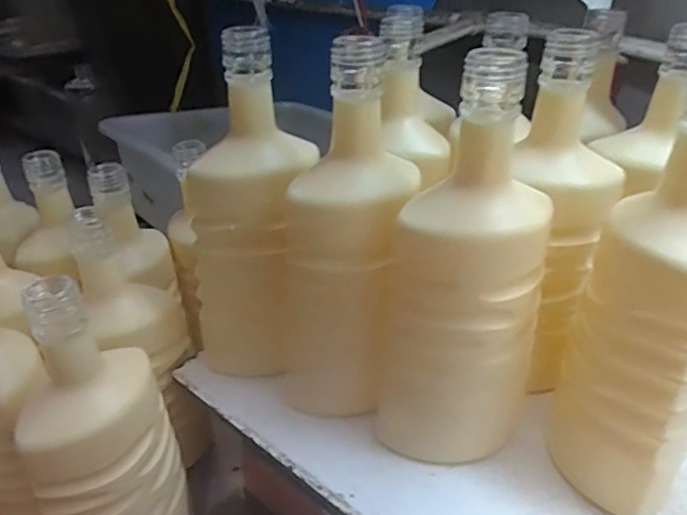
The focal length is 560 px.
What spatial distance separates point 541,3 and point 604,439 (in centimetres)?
57.7

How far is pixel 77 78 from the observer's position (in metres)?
0.693

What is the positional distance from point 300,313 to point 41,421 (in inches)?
6.78

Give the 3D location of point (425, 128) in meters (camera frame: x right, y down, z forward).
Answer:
(0.065, -0.103, 0.446)

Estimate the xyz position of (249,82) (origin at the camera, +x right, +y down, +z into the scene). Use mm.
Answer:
(-62, -115, 368)

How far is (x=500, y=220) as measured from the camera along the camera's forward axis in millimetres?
307

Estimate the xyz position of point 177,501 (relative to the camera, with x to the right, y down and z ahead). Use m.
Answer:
(-0.129, 0.189, 0.432)

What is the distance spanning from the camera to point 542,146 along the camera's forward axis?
36.5 cm

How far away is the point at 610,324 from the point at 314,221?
0.600 feet

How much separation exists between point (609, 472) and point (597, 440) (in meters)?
0.018

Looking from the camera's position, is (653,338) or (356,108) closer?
(653,338)

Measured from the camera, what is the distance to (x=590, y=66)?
0.343 metres

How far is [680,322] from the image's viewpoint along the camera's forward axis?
271 mm

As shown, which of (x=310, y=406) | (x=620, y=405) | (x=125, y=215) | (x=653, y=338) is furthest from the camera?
(x=125, y=215)

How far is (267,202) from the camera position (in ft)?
1.243

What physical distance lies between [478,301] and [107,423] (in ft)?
0.774

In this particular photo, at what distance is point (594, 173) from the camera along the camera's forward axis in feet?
1.198

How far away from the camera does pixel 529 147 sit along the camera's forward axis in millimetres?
368

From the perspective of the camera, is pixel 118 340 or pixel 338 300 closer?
pixel 338 300

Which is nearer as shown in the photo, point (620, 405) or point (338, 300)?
point (620, 405)

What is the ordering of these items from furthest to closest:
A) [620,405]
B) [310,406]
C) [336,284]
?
[310,406]
[336,284]
[620,405]

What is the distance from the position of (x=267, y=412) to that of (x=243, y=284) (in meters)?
0.097

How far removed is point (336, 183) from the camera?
348 mm
